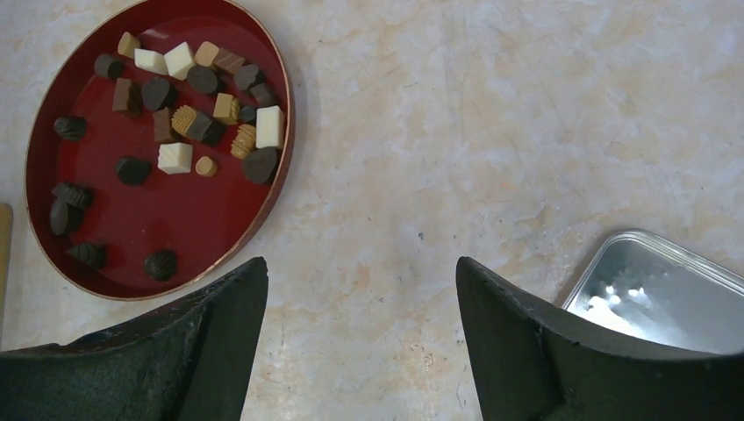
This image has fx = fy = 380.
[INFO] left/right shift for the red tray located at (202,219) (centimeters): left: 15.2
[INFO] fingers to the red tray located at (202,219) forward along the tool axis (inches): 5.5
